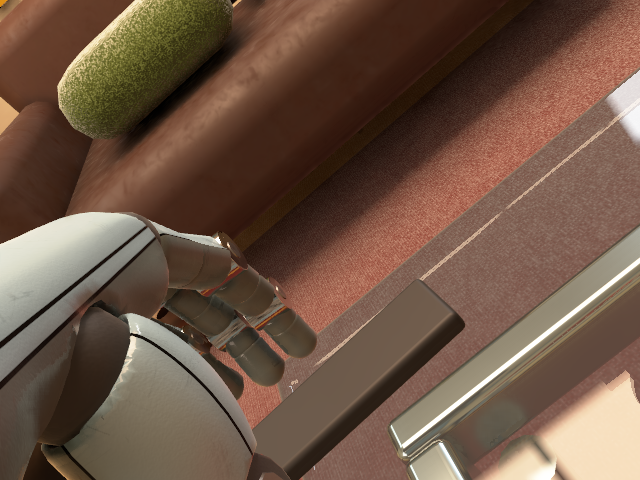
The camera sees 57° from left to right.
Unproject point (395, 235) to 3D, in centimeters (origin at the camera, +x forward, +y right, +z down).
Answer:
(123.1, 15.7, -0.9)

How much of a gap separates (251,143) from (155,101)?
0.266 m

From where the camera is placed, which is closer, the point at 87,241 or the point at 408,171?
the point at 87,241

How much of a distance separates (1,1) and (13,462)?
3.547 metres

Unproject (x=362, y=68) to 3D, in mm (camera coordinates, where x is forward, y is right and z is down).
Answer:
(1161, 83, -337)

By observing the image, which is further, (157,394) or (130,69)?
(130,69)

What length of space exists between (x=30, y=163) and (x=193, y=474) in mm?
1374

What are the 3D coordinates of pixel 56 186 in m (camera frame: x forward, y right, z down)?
(1.339, -0.597, -0.121)

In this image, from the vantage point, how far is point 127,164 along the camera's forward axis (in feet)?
4.011

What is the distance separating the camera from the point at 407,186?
133.0 centimetres

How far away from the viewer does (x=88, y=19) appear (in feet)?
5.478

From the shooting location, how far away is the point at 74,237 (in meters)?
0.117

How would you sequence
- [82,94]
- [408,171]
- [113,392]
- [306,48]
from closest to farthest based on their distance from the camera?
[113,392]
[306,48]
[82,94]
[408,171]

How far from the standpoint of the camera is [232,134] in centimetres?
116.1

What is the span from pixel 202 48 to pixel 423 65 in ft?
1.513

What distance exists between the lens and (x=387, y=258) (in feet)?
3.920

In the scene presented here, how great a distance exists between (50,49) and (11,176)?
0.648m

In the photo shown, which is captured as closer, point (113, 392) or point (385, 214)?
point (113, 392)

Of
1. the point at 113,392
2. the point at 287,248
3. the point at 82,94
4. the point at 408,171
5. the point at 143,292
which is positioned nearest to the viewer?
the point at 113,392

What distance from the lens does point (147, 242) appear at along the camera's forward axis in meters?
0.141

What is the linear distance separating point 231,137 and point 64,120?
0.791 m

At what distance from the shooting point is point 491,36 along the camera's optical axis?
157.4 cm

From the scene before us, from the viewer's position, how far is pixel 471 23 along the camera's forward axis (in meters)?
1.199
